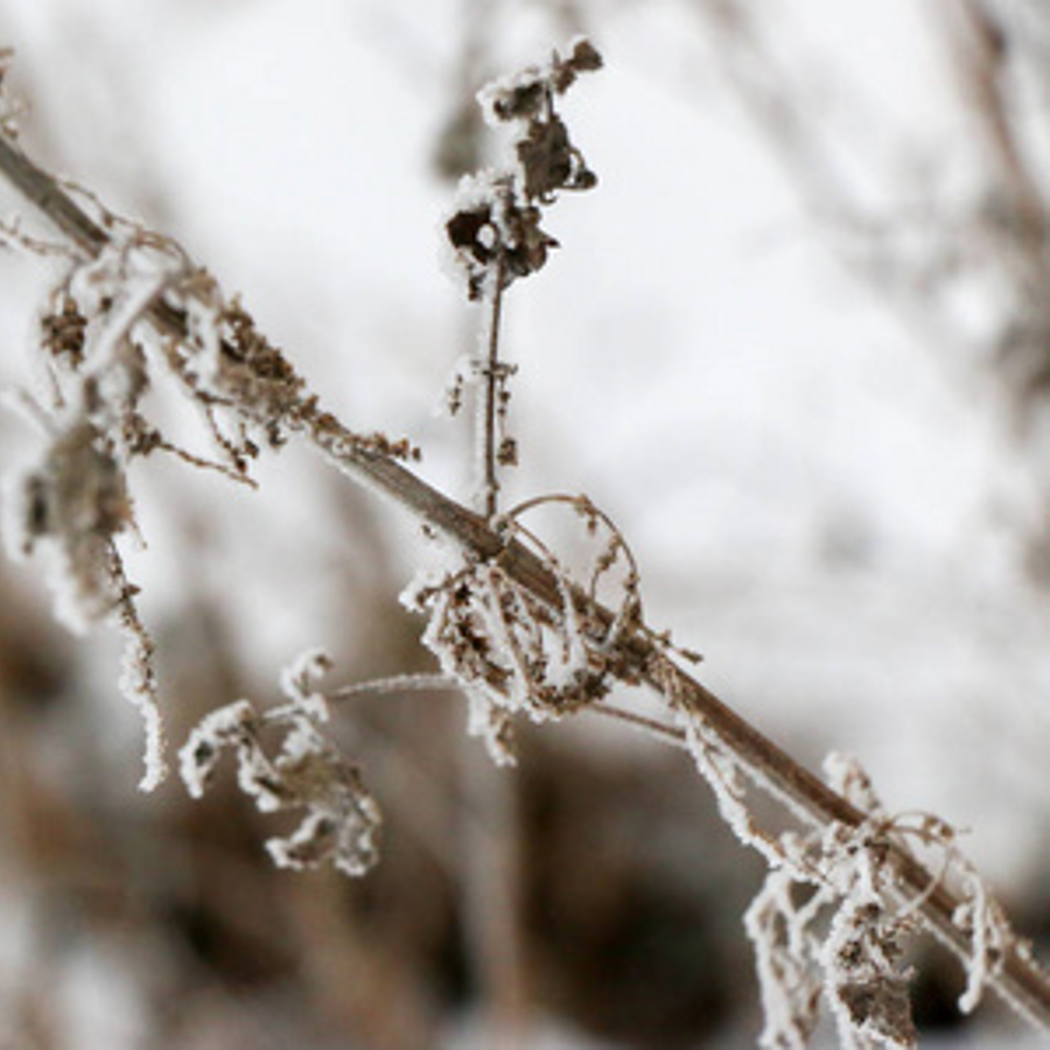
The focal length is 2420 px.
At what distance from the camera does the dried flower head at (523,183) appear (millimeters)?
244

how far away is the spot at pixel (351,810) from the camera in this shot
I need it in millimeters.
278

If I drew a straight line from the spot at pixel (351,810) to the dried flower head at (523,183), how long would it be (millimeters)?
77

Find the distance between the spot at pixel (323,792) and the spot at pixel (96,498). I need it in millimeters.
72

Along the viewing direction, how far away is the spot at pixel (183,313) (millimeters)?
232

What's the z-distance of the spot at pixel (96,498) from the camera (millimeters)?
216

